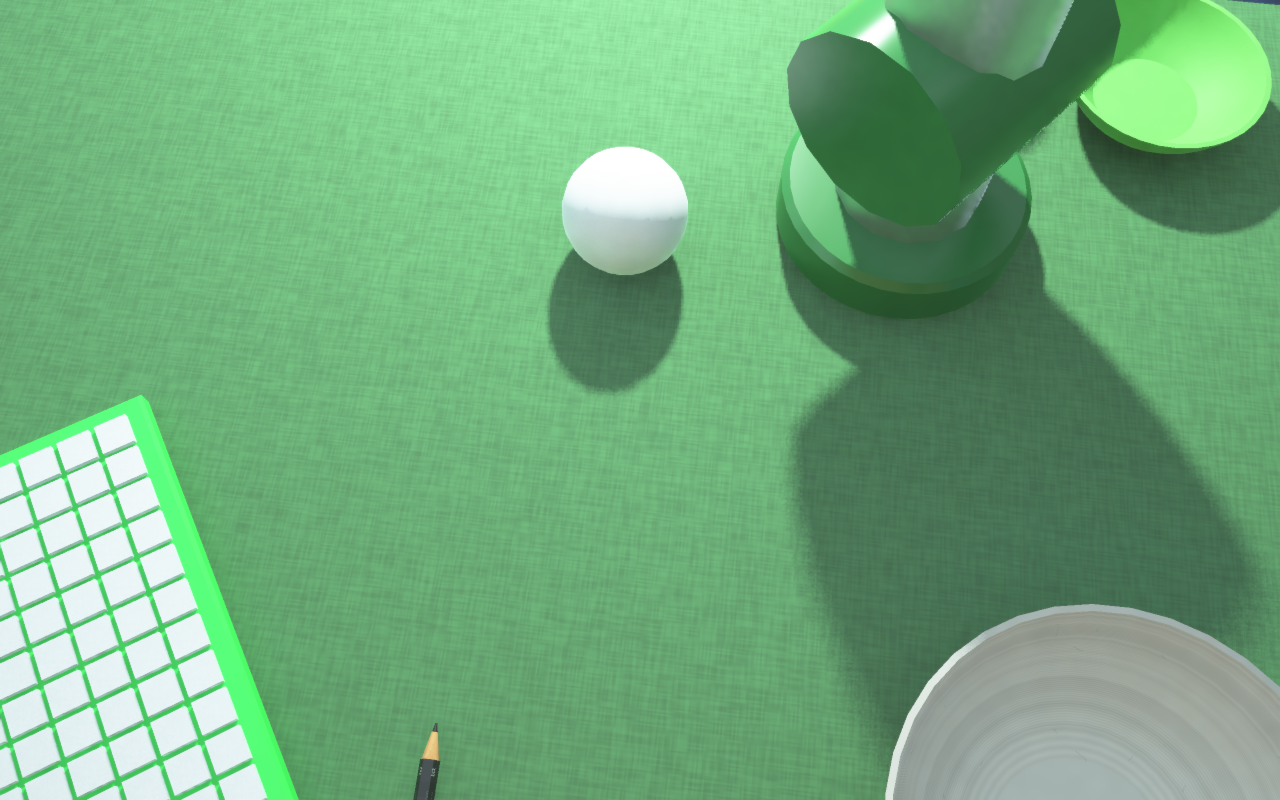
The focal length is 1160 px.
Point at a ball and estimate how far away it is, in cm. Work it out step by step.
Location: (625, 210)
Endpoints: (625, 147), (625, 274)
Size in pixels = 274 - 147 = 127 px
Physical size: about 6.4 cm
Depth = focal length * physical size / size in pixels = 1160 * 6.4 / 127 = 58.5 cm
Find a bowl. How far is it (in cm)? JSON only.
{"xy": [1179, 78], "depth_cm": 68.9}
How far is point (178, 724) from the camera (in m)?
0.522
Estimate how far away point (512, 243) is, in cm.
64.6
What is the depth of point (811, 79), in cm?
53.0
